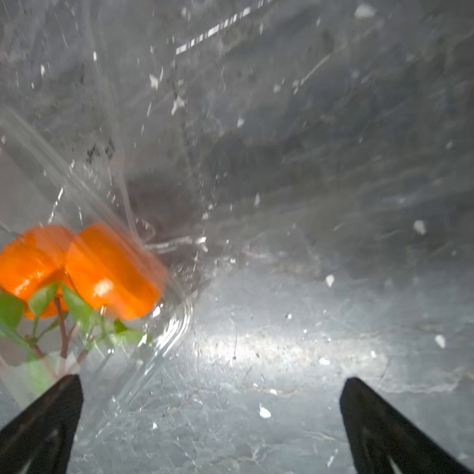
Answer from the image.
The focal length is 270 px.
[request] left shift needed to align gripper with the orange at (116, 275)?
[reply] Yes.
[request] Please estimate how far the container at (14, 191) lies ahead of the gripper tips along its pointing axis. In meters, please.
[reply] 0.181 m.
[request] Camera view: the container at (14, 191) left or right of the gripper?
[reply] Left.
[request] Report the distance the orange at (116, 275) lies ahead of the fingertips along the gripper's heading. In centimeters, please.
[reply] 7.8 cm.
